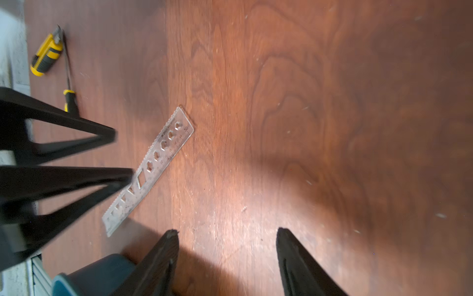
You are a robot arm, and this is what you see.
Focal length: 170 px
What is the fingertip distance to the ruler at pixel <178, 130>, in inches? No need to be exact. 4 in away.
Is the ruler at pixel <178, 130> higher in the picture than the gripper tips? Yes.
